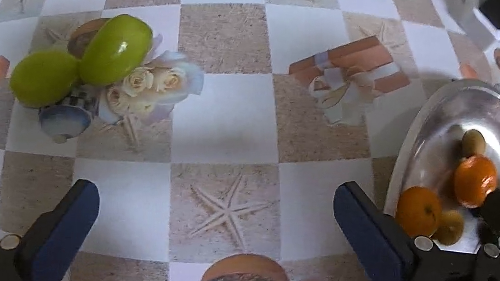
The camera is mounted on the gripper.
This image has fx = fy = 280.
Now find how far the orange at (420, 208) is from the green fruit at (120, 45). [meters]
The real-world distance between the green fruit at (120, 45) and the orange at (420, 208) is approximately 0.207 m.
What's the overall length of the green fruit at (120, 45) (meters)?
End to end, the green fruit at (120, 45) spans about 0.051 m.
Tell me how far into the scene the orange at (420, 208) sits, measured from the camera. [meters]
Relative to the camera, the orange at (420, 208) sits at a depth of 0.125 m.
